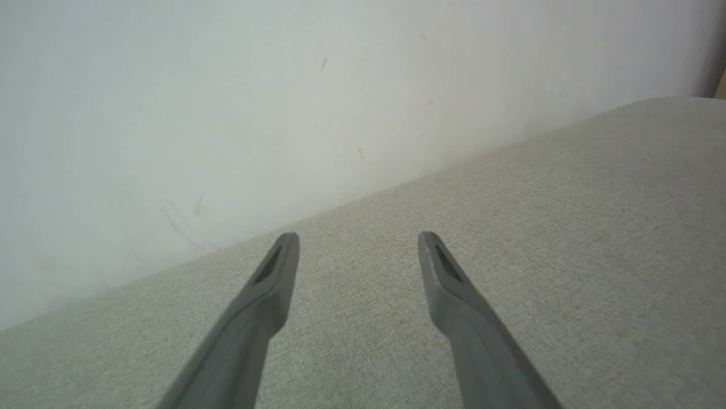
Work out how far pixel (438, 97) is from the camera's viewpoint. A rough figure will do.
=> Relative to the camera, pixel (438, 97) sits at a depth of 18 inches.
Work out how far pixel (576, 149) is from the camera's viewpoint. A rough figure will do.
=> Relative to the camera, pixel (576, 149) sits at a depth of 12 inches.
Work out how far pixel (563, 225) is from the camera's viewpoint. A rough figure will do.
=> Relative to the camera, pixel (563, 225) sits at a depth of 8 inches.
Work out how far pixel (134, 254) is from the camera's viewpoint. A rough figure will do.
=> Relative to the camera, pixel (134, 254) sits at a depth of 15 inches.
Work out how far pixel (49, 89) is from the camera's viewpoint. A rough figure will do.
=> Relative to the camera, pixel (49, 89) sits at a depth of 11 inches.
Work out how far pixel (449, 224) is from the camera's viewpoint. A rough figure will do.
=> Relative to the camera, pixel (449, 224) sits at a depth of 9 inches.
